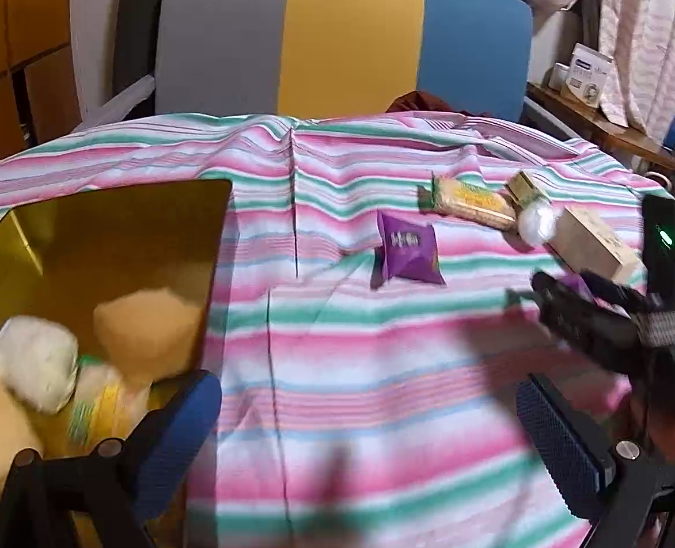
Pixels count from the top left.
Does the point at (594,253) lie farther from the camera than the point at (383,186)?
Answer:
no
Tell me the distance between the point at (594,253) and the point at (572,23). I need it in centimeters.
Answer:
About 136.8 centimetres apart.
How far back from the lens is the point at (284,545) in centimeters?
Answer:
Estimated at 13.8 centimetres.
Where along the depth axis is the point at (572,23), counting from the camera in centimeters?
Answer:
It's about 92.3 centimetres away.
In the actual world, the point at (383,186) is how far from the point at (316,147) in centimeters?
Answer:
Estimated: 12.3 centimetres.
